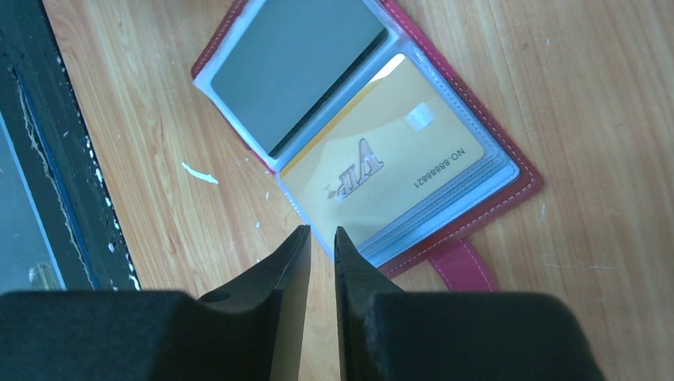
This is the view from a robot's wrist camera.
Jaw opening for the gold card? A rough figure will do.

5 centimeters.

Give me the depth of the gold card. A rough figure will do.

15 centimeters.

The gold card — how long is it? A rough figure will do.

9 centimeters.

